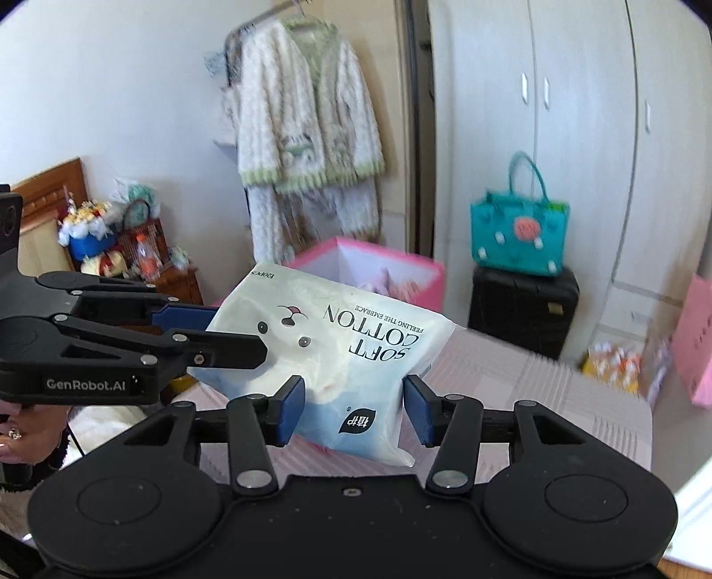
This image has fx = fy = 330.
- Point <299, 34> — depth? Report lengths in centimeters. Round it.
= 85
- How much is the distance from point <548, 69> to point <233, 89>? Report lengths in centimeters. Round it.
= 123
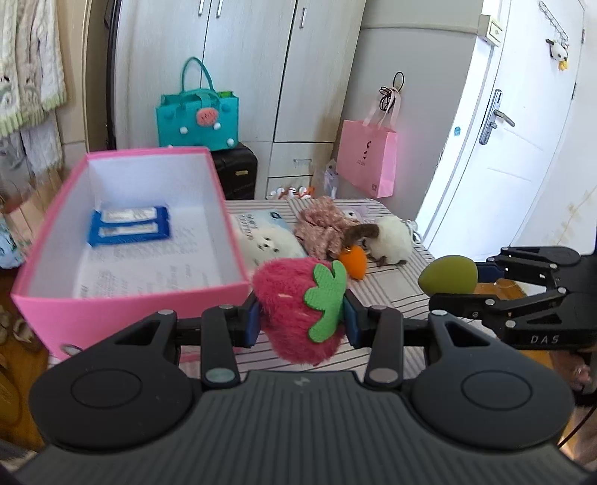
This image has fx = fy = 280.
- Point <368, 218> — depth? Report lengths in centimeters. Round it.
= 54
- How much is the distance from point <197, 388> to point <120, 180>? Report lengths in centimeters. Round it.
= 42
